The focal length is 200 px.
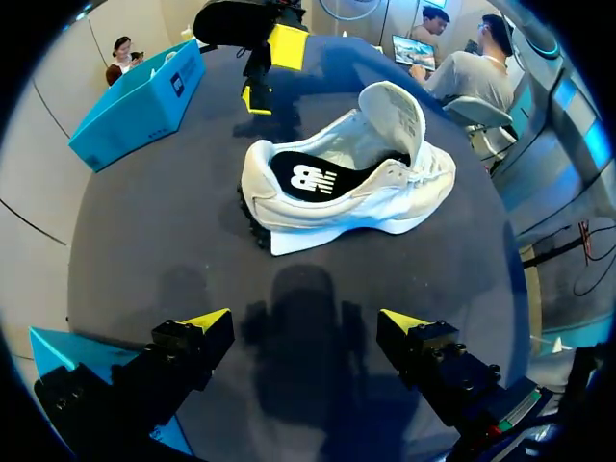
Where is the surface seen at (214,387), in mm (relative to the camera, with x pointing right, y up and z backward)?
(-110, -182, -175)

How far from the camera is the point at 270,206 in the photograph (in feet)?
0.525

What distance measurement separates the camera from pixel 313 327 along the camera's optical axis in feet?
0.677

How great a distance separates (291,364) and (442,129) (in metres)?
0.516

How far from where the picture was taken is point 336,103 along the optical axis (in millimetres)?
342

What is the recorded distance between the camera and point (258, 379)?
18.3 centimetres

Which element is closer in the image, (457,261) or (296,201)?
(296,201)

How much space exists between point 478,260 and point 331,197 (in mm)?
261

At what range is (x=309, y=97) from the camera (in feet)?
1.142

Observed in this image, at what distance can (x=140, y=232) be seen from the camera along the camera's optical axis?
0.242 metres

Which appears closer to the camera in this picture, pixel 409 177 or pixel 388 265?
pixel 409 177

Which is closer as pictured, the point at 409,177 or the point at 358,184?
the point at 409,177

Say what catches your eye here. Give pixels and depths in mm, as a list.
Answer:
- shoe (384, 203): 184 mm

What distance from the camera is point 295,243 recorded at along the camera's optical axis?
0.219 m

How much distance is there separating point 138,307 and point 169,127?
34.0cm

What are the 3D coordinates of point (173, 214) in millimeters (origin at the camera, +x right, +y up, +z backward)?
(-194, 32, -253)

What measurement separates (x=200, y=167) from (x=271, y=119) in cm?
15.1

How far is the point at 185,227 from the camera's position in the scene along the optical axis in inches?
9.66
